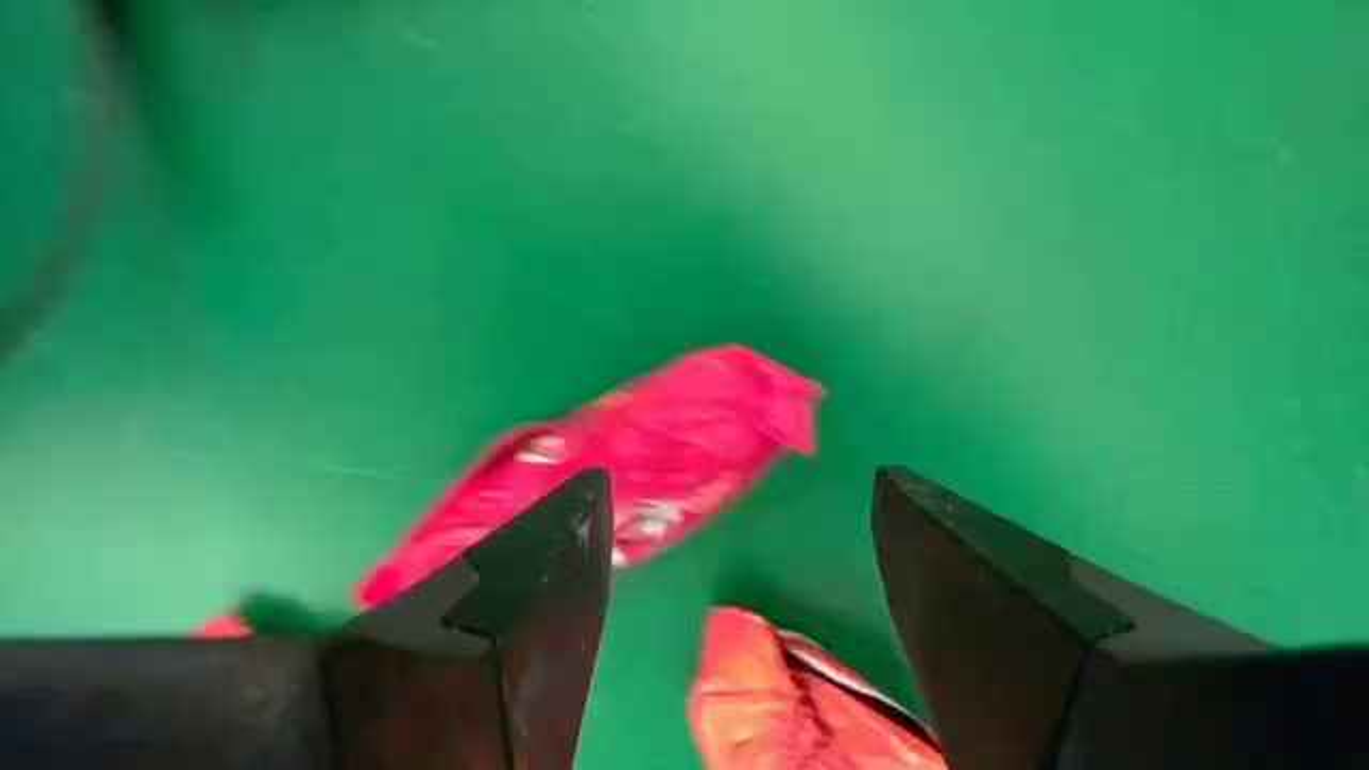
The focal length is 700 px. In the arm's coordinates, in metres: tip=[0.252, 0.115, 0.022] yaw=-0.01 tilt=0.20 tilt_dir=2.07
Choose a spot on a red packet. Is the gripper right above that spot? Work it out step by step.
Red packet: pixel (640, 463)
Where the gripper would land: (751, 475)
Offset right in the image ≈ -0.019 m
Offset up in the image ≈ 0.002 m
Image right, in the arm's axes = (cos(yaw), sin(yaw)) = (cos(-0.01), sin(-0.01)) = (1.000, -0.010)
Image up, in the arm's axes = (-sin(yaw), cos(yaw)) = (0.010, 1.000)
Move = offset right × image right + offset up × image up = -0.019 × (1.000, -0.010) + 0.002 × (0.010, 1.000) = (-0.019, 0.002) m
Target = tip + move = (0.252, 0.115) + (-0.019, 0.002) = (0.233, 0.117) m
Length of the move = √((-0.019)² + 0.002²) = 0.019 m
Lined up (within 0.02 m)? 0.019 < 0.02, so yes
